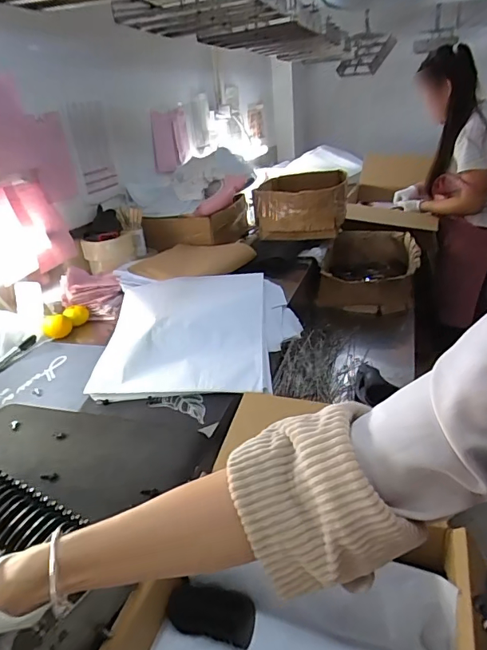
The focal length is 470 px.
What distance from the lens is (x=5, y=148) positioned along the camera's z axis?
1043mm

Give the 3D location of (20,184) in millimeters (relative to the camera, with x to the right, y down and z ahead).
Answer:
(-519, -326, 1087)

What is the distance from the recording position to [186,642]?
20.27 inches

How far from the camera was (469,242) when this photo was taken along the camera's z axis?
70.47 inches

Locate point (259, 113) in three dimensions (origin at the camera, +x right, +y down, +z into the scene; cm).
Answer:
(9.6, -123.2, 272.6)

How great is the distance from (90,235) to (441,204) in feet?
4.287

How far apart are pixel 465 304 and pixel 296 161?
4.696 feet

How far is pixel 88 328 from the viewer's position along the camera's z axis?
108.4cm

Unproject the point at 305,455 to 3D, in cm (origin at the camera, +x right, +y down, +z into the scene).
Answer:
(4.4, 9.3, 33.2)

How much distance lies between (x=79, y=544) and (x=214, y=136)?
6.850 feet

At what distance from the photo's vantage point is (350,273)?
4.973 feet

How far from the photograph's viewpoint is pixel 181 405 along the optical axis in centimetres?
76.1

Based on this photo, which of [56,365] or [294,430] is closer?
[294,430]

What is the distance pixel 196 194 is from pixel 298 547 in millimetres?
1307

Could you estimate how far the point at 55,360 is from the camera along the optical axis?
93.0 centimetres

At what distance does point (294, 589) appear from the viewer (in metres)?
0.340

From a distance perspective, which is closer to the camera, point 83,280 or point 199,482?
point 199,482

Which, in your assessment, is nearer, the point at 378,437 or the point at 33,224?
the point at 378,437

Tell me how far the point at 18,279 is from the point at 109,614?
0.835 meters

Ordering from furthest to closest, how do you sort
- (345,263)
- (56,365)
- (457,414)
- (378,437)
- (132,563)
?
(345,263)
(56,365)
(132,563)
(378,437)
(457,414)

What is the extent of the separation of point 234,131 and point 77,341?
176.6 centimetres

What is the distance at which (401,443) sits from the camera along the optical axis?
0.297 meters

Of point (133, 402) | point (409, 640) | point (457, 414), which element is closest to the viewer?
point (457, 414)
